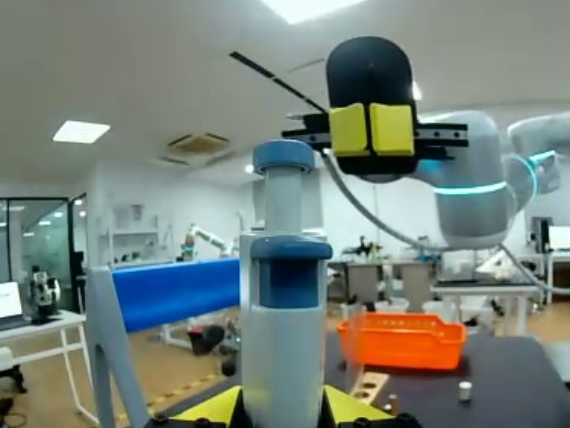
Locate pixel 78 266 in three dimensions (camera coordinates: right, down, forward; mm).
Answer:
(-3808, 815, 5001)

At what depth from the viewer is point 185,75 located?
8.643 ft

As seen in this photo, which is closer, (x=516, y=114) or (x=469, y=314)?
(x=469, y=314)

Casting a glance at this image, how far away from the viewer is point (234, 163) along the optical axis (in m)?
5.289

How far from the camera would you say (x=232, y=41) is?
2246 millimetres

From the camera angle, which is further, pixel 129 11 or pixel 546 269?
pixel 546 269

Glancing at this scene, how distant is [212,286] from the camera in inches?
15.80

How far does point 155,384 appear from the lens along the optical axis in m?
2.192

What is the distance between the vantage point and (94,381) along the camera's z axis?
28.8 centimetres

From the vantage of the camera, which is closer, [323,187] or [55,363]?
[55,363]

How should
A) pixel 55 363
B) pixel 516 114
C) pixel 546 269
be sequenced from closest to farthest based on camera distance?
pixel 55 363, pixel 516 114, pixel 546 269

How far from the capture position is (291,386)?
8.5 centimetres

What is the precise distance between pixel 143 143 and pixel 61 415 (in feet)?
11.464

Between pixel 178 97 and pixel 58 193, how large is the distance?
3.713 meters

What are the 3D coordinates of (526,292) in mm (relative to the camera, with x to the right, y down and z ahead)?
(1411, 383, 1447)

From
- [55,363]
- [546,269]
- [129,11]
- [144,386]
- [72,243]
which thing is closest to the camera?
[129,11]

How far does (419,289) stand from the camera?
3.696 metres

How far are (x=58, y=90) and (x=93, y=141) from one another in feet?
4.705

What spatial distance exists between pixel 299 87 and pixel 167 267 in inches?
121.83

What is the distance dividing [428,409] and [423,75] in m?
3.168

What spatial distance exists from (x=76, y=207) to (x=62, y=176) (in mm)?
732

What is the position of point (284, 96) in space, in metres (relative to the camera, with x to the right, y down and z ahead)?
(-0.004, -1.274, 3.317)

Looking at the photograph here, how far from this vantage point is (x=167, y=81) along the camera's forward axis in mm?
2672
